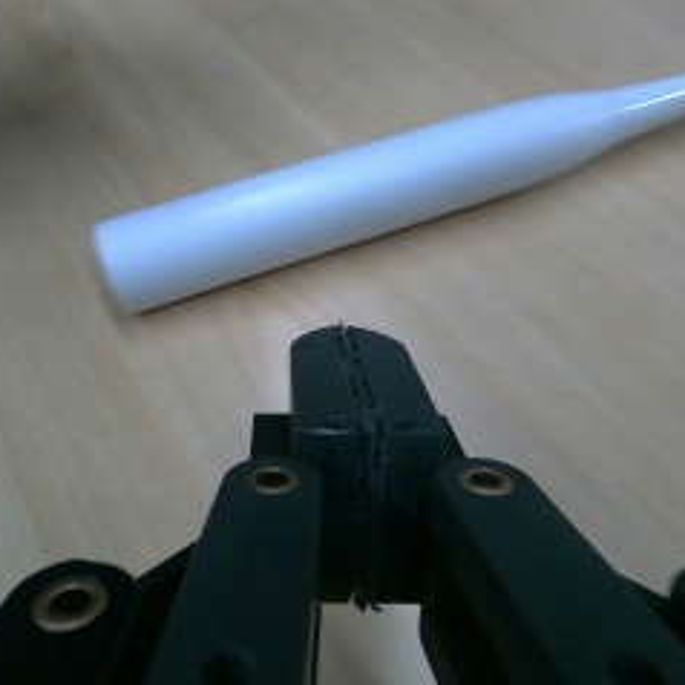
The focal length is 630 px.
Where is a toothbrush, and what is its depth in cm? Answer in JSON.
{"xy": [237, 231], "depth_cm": 16.4}
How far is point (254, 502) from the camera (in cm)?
6.5
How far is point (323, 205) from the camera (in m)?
0.164
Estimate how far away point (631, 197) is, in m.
0.178
